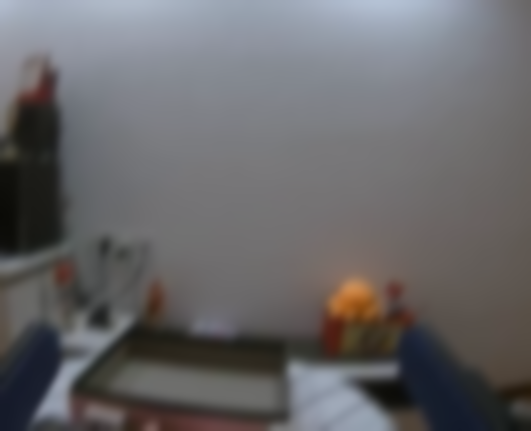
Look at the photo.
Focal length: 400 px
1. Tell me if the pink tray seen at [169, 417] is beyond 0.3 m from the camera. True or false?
True.
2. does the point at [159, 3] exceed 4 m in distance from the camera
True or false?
False.
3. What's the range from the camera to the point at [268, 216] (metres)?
Around 1.60 m.
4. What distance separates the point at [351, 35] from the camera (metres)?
Around 1.56 m.
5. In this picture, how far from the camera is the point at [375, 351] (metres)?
Around 1.44 m.
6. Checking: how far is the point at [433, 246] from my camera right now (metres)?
Around 1.63 m.
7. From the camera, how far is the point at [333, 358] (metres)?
Around 1.41 m.
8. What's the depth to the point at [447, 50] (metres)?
Around 1.57 m.
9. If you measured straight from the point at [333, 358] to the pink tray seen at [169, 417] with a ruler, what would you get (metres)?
Around 1.09 m.
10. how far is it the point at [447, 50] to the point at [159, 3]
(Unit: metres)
Around 1.29 m.
